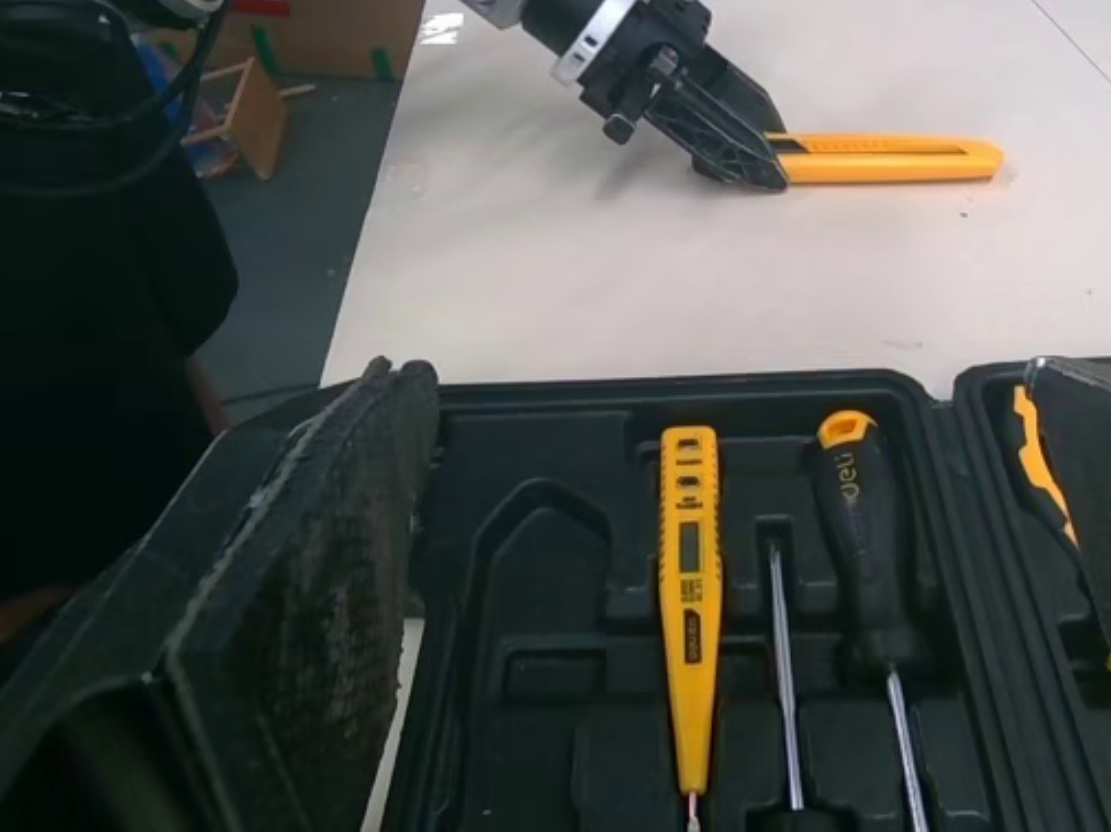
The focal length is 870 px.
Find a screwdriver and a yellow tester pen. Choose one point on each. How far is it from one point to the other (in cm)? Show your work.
Screwdriver: pixel (855, 481), depth ≈ 25.7 cm
Yellow tester pen: pixel (688, 558), depth ≈ 24.5 cm
Offset in the image plane ≈ 5.4 cm
Depth offset = 25.7 - 24.5 = 1.2 cm
Distance = √(offset in the image plane² + depth offset²) = √(5.4² + 1.2²) = 5.5 cm
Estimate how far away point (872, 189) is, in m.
0.397
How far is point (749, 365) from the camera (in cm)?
32.2
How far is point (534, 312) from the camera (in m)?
0.351
